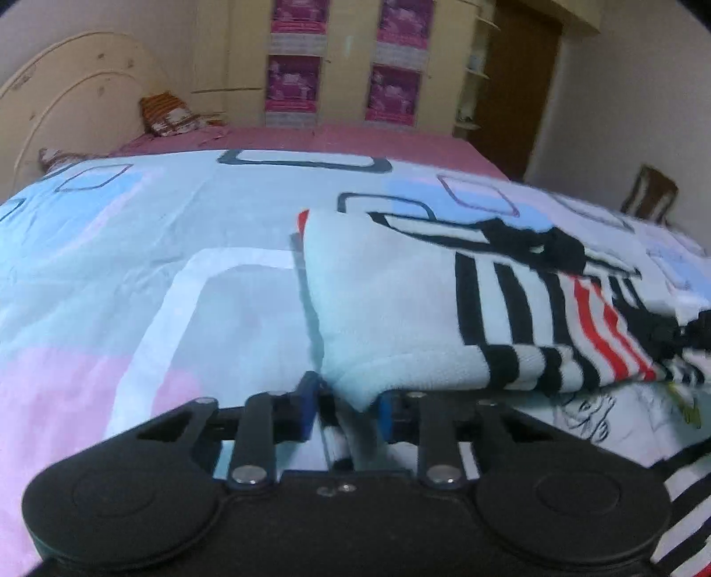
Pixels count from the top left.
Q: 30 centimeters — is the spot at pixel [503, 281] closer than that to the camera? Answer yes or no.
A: Yes
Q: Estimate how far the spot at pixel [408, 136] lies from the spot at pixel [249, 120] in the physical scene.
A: 122.8 centimeters
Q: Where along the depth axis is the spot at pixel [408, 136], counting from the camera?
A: 171.2 centimeters
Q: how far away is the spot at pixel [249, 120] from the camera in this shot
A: 211.8 centimeters
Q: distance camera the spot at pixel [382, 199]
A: 36.0 centimeters
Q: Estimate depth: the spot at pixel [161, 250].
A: 23.2 centimeters
